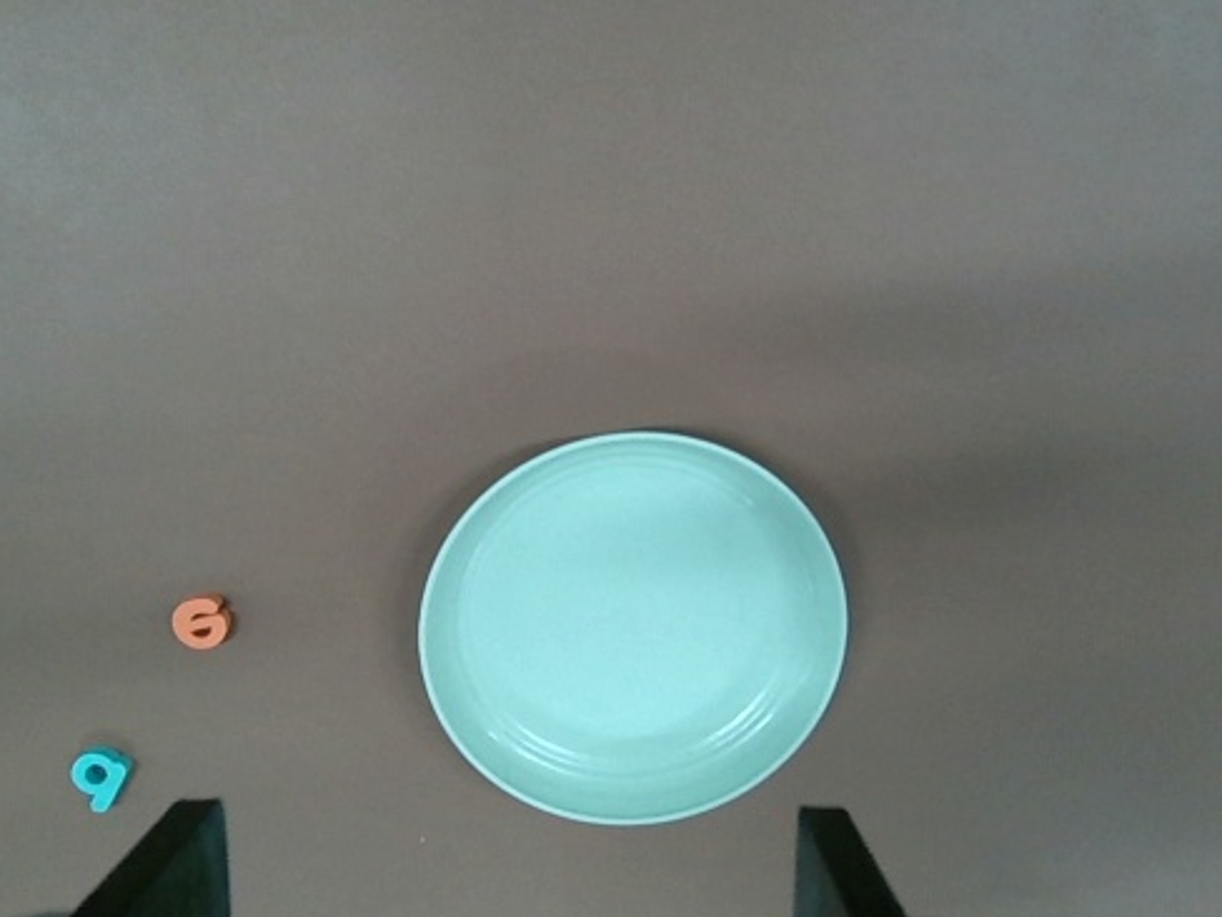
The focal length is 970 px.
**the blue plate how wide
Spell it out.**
twenty centimetres

